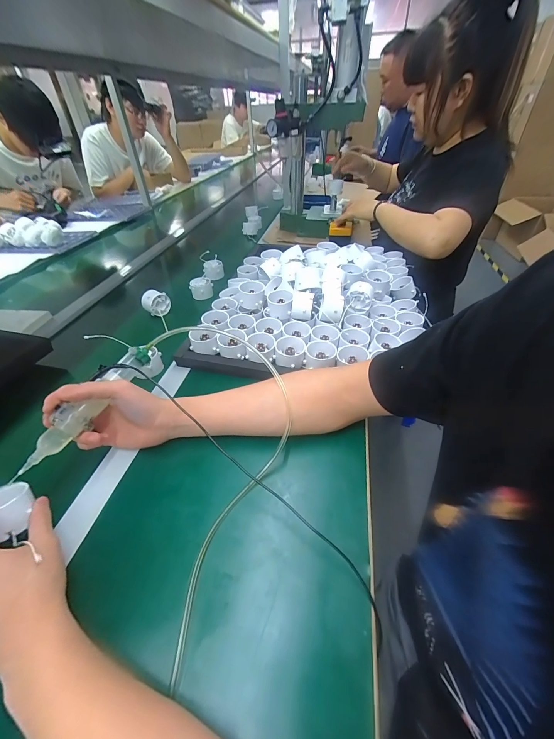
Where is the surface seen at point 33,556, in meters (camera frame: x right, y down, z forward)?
(-0.214, 0.164, 0.260)

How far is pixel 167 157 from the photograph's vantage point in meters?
1.817

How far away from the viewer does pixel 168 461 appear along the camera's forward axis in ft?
1.242

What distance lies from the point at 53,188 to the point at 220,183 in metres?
1.331

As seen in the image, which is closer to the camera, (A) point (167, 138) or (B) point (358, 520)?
(B) point (358, 520)

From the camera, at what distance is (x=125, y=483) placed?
14.29 inches

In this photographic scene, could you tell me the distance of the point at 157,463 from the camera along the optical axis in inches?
14.93

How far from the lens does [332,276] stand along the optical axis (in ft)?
1.925

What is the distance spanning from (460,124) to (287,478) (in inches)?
36.44

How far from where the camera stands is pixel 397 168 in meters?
0.993

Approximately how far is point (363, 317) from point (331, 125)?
2.238 ft

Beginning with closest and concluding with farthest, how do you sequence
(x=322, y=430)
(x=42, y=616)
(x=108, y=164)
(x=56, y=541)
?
1. (x=42, y=616)
2. (x=56, y=541)
3. (x=322, y=430)
4. (x=108, y=164)

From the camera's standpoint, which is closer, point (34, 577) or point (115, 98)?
point (34, 577)

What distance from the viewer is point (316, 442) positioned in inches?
15.78

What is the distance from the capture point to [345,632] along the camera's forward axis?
0.261 m

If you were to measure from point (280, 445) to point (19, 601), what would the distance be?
267 mm

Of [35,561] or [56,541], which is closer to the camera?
[35,561]

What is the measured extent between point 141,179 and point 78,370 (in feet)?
4.026

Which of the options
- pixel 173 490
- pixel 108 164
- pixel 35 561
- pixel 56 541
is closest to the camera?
pixel 35 561

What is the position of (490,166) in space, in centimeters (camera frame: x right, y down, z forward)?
(58.3, -55.5, 81.0)

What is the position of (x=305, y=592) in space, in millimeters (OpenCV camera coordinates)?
(27, 212, 282)

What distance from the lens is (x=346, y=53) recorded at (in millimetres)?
789

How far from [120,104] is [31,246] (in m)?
0.740
